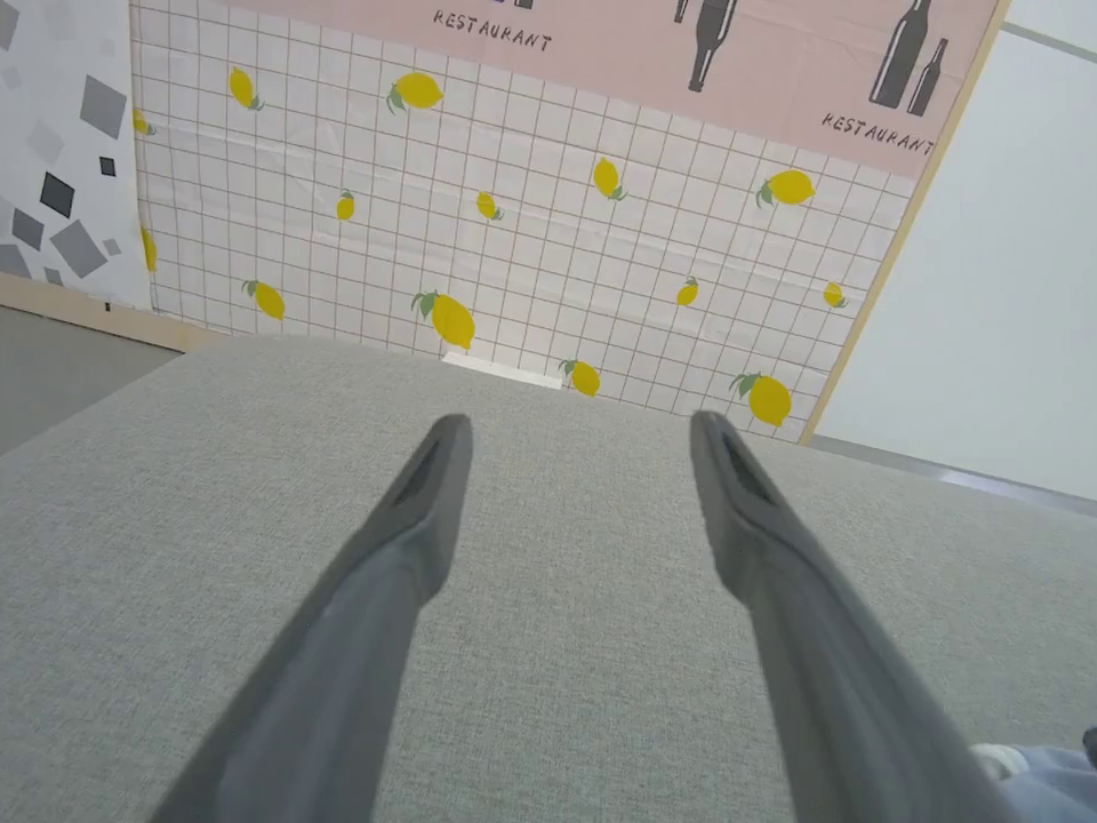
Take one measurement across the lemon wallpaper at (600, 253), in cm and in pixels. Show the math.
Physical span ≈ 126.3 cm
Opposite edges: (136, 147), (856, 312)
Span in the image = sqrt((856 - 136)^2 + (312 - 147)^2) = 739 px
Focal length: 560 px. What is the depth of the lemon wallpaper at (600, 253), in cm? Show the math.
Distance = focal length * physical span / span in the image = 560 * 126.3 / 739 = 95.7 cm
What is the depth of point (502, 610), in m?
0.27
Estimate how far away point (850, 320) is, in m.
0.94
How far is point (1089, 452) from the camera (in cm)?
119.9
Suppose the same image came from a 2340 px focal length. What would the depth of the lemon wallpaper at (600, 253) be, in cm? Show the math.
Distance = focal length * physical span / span in the image = 2340 * 126.3 / 739 = 399.9 cm
